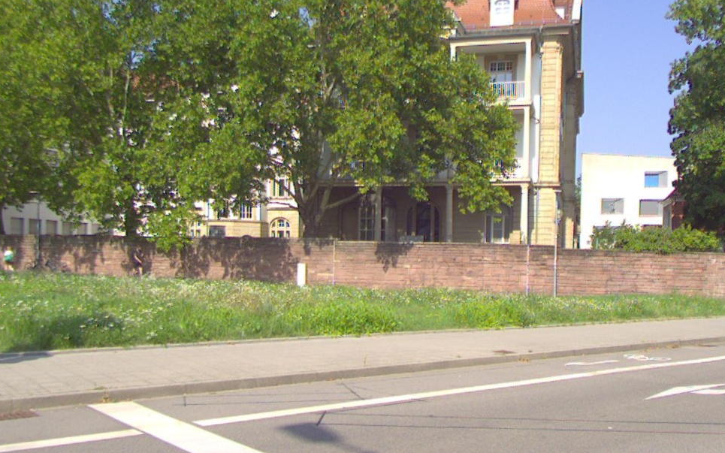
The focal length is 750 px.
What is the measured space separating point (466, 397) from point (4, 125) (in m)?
35.1

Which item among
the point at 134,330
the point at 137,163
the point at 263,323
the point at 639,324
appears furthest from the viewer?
the point at 137,163

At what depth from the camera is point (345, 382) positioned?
1003cm

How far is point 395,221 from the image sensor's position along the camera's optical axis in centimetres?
4811

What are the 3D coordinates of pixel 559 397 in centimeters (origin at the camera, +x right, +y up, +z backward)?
(242, -202, -905)

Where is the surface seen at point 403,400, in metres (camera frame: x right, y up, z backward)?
(0.48, -1.96, -8.66)

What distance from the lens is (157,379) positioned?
9147 millimetres

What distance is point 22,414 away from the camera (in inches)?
303

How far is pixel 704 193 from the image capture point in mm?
58168

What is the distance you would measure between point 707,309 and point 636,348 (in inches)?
395

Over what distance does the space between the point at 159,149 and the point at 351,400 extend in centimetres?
2819

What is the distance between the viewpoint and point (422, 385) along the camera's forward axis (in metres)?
9.77

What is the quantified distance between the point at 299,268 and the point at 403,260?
5216mm

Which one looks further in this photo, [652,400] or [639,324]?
[639,324]

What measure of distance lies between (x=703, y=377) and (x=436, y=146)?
27267 mm

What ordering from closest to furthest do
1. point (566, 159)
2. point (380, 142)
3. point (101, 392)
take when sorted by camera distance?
point (101, 392) < point (380, 142) < point (566, 159)

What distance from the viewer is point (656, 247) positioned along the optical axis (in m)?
33.4

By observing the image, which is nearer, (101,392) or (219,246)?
(101,392)

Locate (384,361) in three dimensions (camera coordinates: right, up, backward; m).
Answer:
(0.33, -1.99, -11.27)

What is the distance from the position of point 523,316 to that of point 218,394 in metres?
10.4

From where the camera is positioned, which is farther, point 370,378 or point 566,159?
point 566,159

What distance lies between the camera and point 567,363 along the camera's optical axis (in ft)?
40.5

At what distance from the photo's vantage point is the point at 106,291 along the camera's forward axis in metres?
17.7
